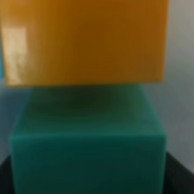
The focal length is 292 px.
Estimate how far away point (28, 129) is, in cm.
7.5
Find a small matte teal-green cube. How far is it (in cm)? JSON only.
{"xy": [87, 151], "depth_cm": 7.3}
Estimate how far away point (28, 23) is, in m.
0.068
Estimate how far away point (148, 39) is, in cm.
7.0
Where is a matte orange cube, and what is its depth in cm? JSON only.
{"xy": [82, 21], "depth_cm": 6.8}
